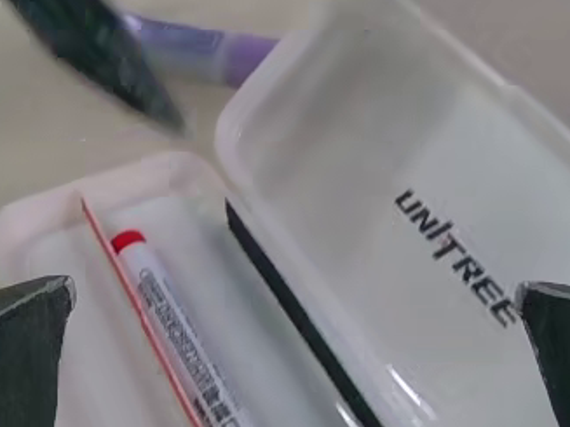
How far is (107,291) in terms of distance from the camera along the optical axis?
0.24m

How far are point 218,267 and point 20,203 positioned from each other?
0.08 meters

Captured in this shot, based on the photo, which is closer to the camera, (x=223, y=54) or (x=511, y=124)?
(x=511, y=124)

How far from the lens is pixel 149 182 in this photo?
26.1 cm

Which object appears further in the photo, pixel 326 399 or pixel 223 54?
pixel 223 54

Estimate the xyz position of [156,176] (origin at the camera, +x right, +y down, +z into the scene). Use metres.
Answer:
(-0.049, -0.014, 0.263)

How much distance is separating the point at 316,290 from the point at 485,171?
64mm

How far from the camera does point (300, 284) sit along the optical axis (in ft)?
0.75

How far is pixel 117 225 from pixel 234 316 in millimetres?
58

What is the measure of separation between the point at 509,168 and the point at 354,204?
1.96 inches

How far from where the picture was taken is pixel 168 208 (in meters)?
0.26

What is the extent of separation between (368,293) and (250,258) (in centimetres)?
4.7

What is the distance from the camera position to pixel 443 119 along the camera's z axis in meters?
0.21

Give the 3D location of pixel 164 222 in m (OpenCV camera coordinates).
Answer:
(-0.044, 0.003, 0.254)

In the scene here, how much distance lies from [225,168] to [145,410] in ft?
0.30

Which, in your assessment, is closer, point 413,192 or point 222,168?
point 413,192

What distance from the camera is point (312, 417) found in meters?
0.21

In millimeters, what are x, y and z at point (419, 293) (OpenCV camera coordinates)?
(40, 24, 208)

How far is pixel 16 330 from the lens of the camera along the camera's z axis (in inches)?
3.14

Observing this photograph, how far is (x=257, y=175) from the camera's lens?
250 mm

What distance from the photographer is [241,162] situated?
254 millimetres
